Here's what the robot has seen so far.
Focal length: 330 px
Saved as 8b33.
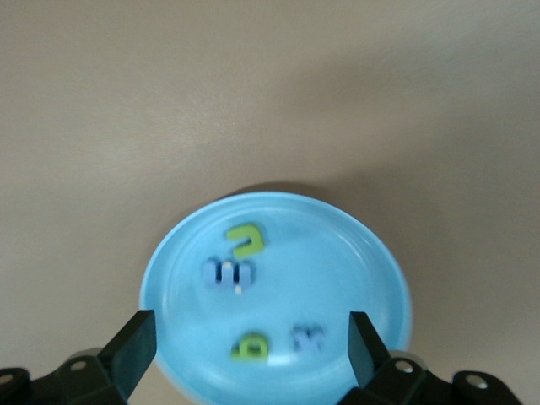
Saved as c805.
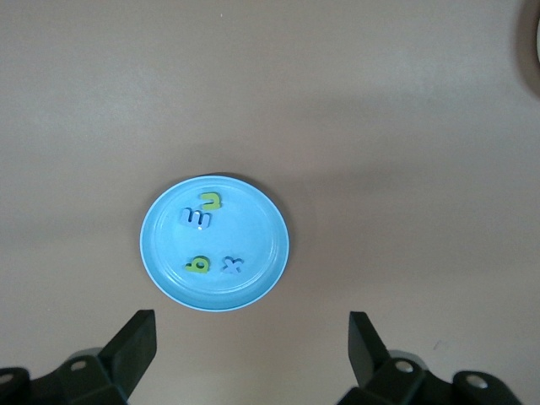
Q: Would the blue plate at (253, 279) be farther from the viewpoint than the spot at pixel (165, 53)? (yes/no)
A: Yes
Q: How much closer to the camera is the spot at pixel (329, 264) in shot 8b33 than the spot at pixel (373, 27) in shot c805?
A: 155 millimetres
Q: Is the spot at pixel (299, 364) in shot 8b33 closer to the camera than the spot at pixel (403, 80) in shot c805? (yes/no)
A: Yes
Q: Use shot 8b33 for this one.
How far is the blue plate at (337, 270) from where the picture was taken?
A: 251 millimetres
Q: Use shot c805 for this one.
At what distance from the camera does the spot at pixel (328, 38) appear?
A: 405 millimetres
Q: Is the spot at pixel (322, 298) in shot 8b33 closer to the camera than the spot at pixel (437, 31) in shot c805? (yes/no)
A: Yes
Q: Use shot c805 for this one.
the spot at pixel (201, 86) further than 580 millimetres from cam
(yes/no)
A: No
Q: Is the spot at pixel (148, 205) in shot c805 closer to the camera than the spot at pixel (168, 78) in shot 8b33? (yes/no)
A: No
